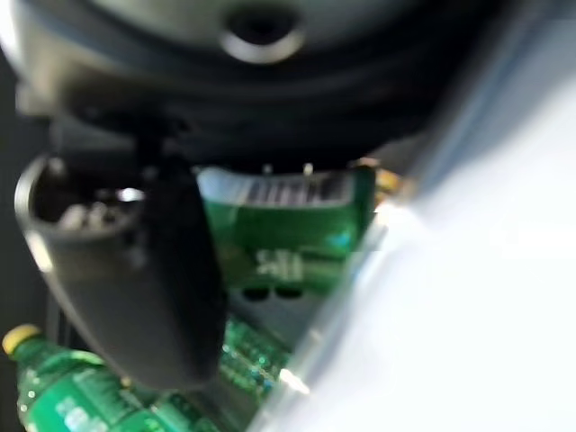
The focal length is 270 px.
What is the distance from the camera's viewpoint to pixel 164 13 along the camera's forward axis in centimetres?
3.9

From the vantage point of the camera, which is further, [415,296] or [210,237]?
[210,237]

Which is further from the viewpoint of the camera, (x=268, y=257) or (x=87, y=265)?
(x=268, y=257)

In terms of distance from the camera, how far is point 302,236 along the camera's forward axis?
0.275 feet

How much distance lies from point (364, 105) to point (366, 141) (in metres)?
0.011

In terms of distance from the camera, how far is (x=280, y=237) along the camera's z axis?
0.278 ft

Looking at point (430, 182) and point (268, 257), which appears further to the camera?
point (268, 257)

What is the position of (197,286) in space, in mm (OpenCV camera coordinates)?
(-23, 15, 70)

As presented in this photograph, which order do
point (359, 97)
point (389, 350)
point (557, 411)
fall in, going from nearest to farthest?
point (557, 411)
point (359, 97)
point (389, 350)

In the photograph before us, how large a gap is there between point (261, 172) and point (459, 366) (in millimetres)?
70

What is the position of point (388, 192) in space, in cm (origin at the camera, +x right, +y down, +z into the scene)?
(8.0, -2.7, 21.3)

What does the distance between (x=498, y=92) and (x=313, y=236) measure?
0.053 m

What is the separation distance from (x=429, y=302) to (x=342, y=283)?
2.4 cm

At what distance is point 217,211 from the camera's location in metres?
0.085

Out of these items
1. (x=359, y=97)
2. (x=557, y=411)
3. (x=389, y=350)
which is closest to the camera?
(x=557, y=411)

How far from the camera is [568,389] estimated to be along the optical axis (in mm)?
26

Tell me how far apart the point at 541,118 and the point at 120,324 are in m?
0.093

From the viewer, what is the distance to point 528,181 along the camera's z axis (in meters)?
0.043

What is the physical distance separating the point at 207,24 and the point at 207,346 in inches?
2.97

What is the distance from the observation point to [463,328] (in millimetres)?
60

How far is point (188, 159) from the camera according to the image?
0.068m

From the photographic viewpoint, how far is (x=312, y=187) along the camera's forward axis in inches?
3.25

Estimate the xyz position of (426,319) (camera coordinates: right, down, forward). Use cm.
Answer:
(3.4, 2.2, 6.7)
